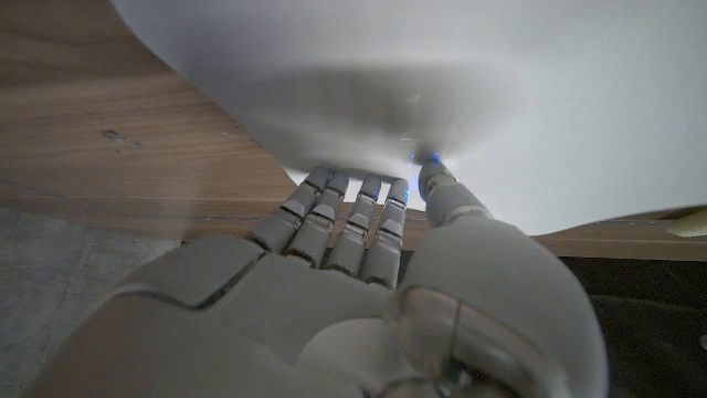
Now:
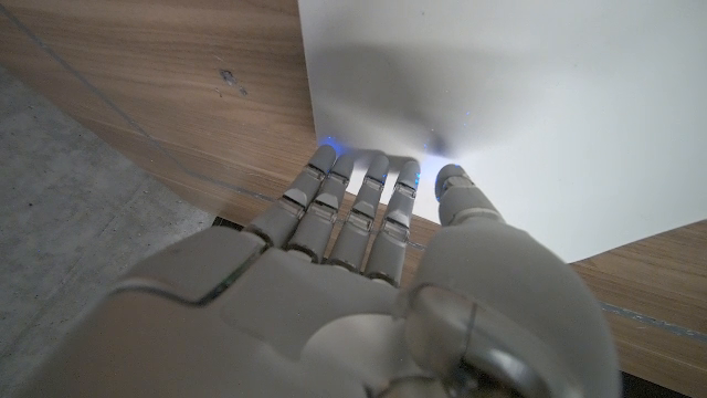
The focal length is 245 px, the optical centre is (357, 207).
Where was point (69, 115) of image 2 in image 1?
out of view
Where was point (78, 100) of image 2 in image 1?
out of view
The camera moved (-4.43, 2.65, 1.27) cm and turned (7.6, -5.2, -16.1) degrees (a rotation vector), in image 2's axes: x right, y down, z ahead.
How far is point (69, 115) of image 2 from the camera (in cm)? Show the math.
Match in image 1: out of view, so can't triangulate
Depth ≈ 45.3 cm
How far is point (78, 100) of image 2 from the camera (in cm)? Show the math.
Match in image 1: out of view, so can't triangulate
Depth ≈ 36.5 cm
